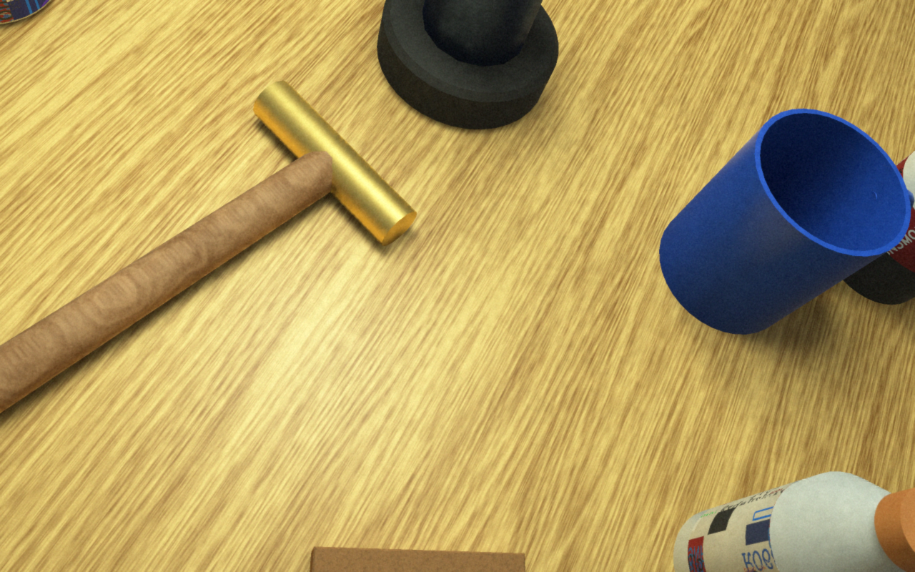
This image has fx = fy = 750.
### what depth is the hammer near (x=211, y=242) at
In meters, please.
0.379

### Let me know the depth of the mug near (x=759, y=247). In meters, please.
0.390

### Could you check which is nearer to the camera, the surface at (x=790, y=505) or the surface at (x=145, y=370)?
surface at (x=790, y=505)

